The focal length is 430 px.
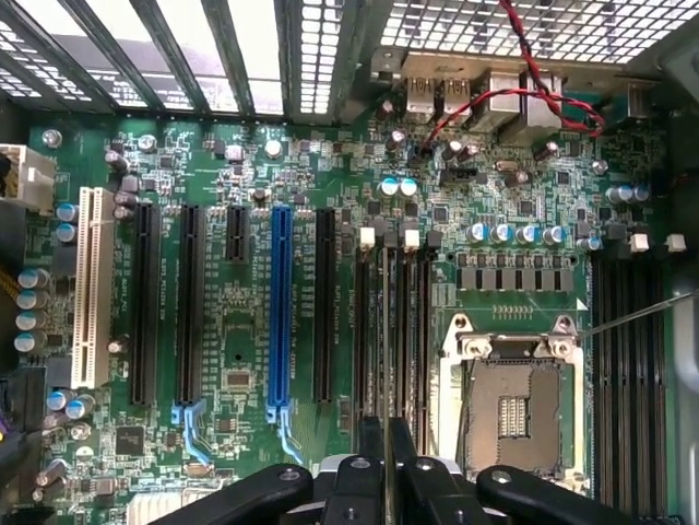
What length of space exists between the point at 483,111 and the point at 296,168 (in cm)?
9.2

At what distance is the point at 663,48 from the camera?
0.580 ft

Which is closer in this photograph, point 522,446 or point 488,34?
point 488,34

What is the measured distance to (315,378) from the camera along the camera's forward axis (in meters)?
0.201

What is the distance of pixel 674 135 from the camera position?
23.0 centimetres

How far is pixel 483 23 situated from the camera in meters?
0.162

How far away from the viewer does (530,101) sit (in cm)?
19.2

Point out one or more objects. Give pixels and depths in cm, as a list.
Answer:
- ram [384, 329]: 20.6 cm
- motherboard [235, 329]: 20.2 cm

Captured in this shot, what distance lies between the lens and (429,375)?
20.9 centimetres

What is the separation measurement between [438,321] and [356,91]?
11.8 cm

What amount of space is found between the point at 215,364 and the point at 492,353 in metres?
0.134

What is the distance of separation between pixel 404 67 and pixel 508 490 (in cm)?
16.8

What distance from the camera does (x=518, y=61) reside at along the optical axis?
0.186 metres

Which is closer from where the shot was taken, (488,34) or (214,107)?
(488,34)

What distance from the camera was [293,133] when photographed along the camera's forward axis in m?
0.210

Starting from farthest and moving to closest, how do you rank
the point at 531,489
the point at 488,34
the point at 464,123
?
1. the point at 464,123
2. the point at 488,34
3. the point at 531,489

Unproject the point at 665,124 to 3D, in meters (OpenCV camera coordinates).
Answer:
(0.174, -0.078, 0.233)

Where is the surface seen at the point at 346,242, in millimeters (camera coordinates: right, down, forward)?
(-1, -12, 210)
